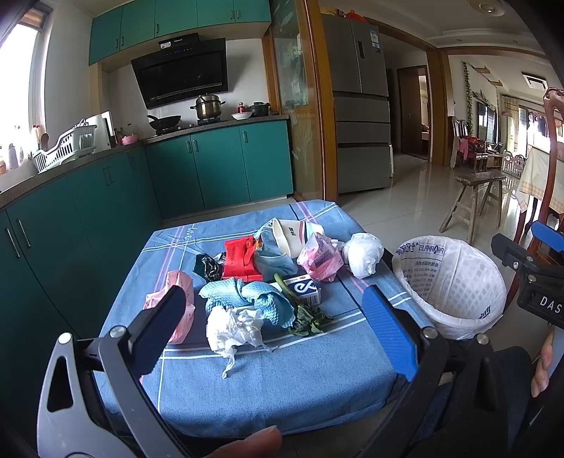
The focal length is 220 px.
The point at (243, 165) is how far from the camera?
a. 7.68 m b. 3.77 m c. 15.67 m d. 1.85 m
d
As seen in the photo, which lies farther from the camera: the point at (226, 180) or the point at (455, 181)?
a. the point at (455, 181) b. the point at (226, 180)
a
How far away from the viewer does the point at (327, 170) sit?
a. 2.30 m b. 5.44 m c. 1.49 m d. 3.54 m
c
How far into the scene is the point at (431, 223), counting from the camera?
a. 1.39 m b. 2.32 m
a
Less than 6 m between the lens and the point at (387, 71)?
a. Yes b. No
a
